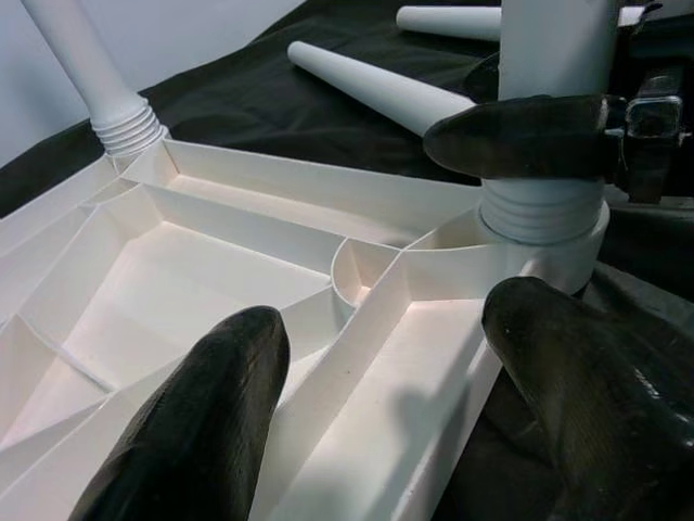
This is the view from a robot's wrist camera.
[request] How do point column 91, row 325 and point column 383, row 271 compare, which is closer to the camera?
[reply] point column 383, row 271
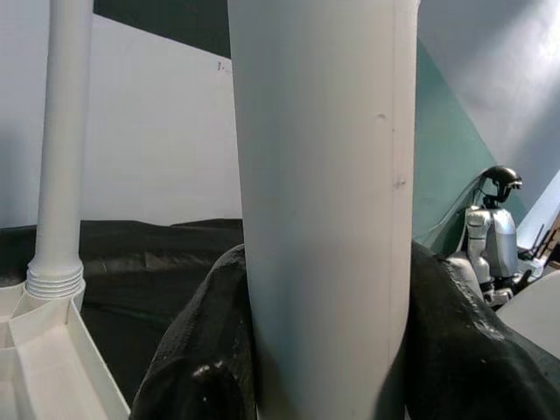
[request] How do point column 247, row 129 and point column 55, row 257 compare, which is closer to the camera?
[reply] point column 247, row 129
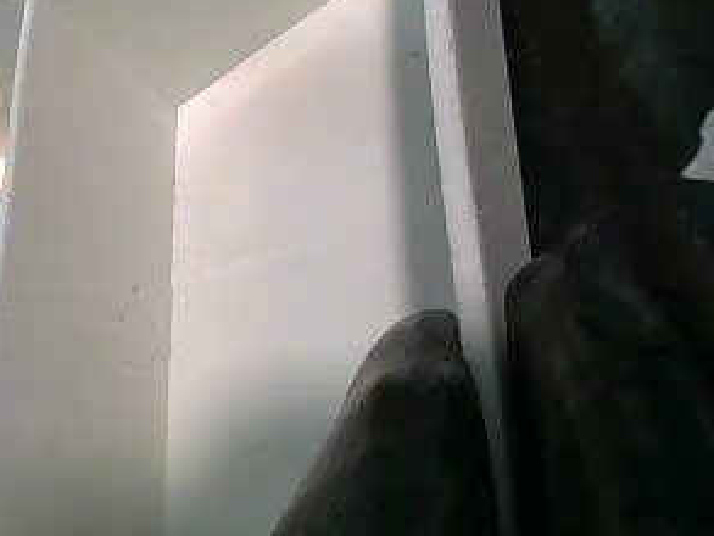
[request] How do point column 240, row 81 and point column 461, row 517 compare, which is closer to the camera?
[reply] point column 461, row 517
